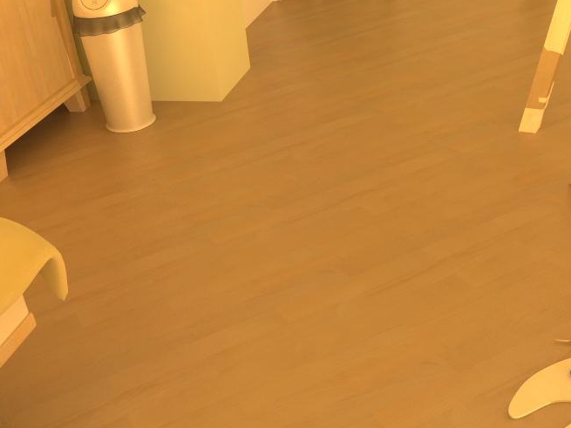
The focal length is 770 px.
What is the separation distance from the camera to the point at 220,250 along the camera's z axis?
6.48ft

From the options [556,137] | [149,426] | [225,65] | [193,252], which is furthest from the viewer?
[225,65]

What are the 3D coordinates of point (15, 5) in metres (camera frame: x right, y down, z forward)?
(-0.89, -0.69, 2.50)

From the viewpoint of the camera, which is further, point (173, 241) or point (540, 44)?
point (540, 44)

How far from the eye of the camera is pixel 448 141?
2.37 metres

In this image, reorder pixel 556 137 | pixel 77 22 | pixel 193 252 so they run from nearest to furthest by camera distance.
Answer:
pixel 193 252, pixel 556 137, pixel 77 22

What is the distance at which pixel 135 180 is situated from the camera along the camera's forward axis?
236 centimetres

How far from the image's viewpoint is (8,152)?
2.65m

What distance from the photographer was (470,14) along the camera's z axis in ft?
11.1

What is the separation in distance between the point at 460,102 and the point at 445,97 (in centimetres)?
7

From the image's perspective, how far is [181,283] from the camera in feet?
6.12

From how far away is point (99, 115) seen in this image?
2.85 meters

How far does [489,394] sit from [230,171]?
1142 millimetres

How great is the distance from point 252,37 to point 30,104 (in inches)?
46.2

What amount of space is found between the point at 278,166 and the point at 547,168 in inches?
29.8

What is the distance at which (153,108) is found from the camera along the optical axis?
112 inches

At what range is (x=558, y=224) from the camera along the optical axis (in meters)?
1.93

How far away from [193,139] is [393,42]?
41.8 inches

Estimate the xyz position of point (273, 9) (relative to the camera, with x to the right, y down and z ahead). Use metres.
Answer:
(-0.06, -1.00, 3.79)

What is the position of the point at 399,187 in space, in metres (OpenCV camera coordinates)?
(0.31, -0.07, 2.16)

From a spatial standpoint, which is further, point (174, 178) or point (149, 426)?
point (174, 178)

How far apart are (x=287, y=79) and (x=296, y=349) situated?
1.56m
